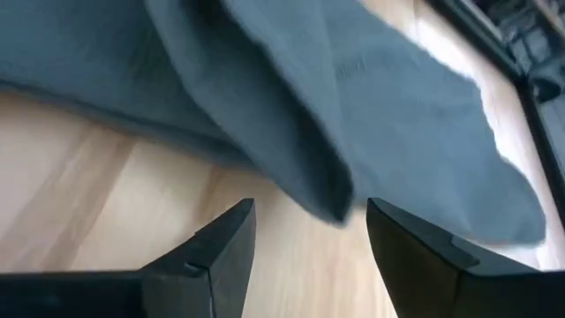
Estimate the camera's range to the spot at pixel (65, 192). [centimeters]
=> 11.4 centimeters
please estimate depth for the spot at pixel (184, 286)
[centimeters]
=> 4.8 centimeters
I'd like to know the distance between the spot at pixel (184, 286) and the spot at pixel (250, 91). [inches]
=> 4.2 inches
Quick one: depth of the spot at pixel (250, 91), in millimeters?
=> 138 millimeters
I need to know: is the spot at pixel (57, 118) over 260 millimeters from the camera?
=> No
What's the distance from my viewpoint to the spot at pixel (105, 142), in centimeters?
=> 12.9 centimeters
